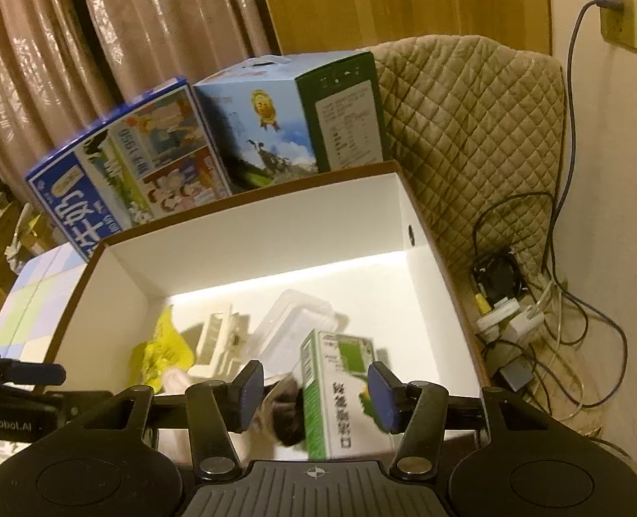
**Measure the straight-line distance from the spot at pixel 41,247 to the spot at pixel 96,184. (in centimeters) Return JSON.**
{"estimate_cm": 90.1}

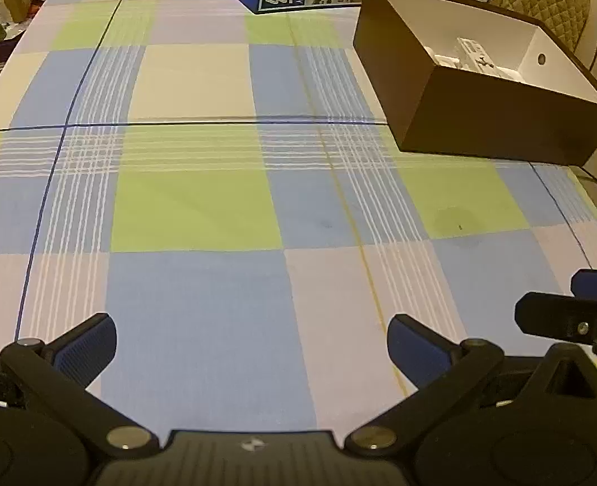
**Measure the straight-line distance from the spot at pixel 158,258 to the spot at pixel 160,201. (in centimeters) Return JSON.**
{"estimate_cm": 6.4}

